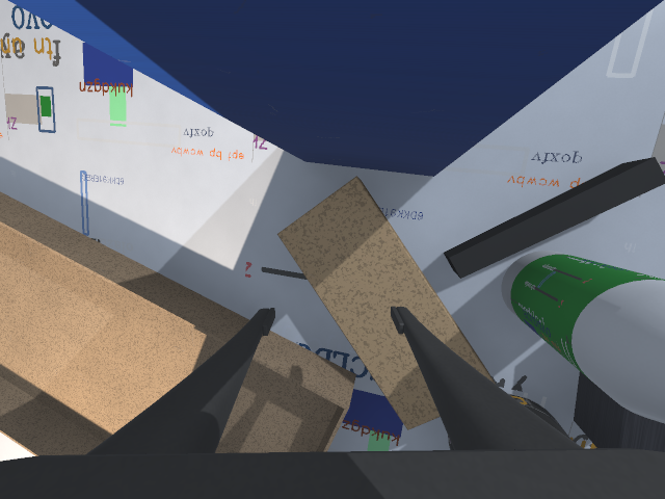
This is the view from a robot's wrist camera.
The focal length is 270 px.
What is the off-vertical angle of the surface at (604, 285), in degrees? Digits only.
0
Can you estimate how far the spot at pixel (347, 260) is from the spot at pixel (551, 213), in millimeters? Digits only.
118
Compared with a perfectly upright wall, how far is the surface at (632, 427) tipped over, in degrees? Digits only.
90
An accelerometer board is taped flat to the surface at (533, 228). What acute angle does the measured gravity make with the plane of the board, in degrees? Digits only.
90
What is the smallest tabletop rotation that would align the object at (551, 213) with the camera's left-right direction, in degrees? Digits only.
30
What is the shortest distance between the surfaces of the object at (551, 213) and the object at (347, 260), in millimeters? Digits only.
18
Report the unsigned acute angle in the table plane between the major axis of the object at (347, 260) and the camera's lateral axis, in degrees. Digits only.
55
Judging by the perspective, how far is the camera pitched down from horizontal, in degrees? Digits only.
75
